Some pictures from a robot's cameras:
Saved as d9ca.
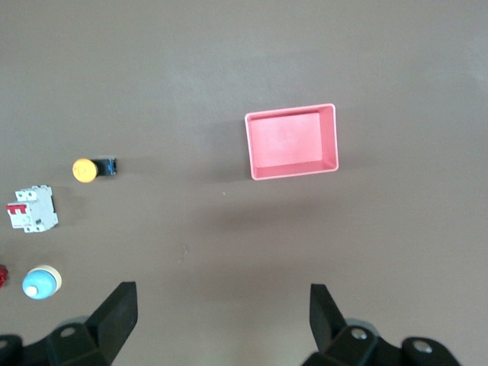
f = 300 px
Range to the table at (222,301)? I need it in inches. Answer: 24.0
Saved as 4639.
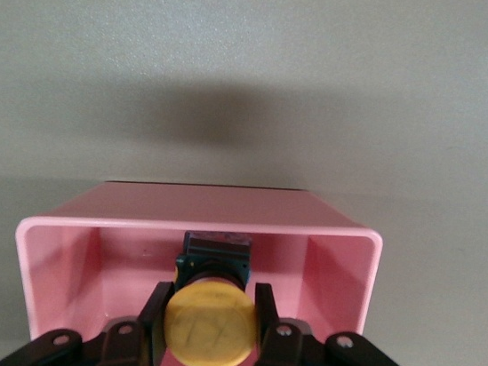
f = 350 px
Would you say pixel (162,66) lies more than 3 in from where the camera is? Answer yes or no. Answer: Yes.
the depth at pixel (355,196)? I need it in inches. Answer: 8.4
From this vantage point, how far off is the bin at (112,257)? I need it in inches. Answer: 8.1
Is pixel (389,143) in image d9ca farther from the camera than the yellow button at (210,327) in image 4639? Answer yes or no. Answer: Yes.
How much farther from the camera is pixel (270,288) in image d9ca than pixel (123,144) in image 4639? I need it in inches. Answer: 16.3
